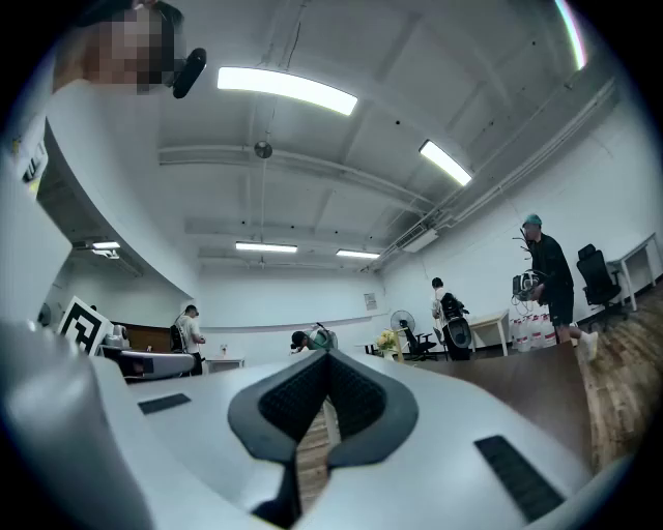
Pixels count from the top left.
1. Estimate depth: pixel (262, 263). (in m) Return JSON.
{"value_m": 3.48}
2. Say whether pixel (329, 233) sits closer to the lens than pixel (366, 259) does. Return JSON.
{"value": true}
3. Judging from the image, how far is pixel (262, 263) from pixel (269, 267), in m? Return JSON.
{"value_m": 0.69}
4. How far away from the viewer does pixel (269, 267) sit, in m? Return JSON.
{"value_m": 4.16}
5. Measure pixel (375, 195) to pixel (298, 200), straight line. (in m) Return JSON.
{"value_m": 1.41}
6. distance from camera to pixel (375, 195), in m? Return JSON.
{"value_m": 2.61}
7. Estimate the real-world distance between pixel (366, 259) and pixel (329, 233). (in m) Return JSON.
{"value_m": 1.66}
